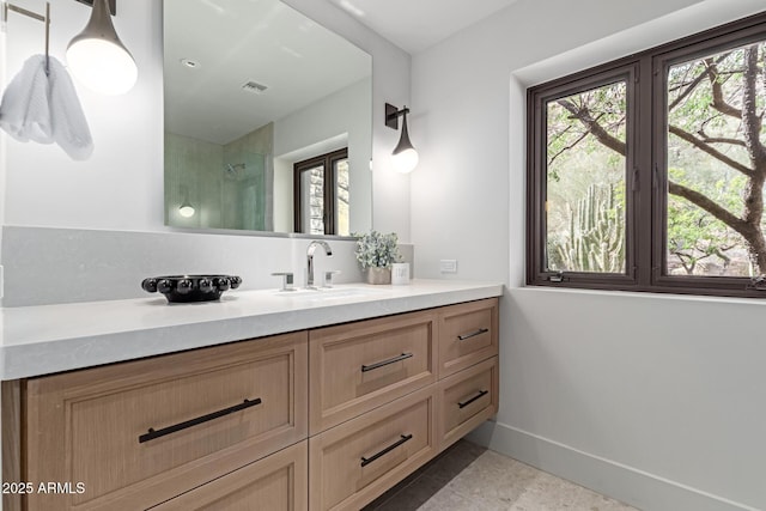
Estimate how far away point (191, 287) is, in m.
1.168
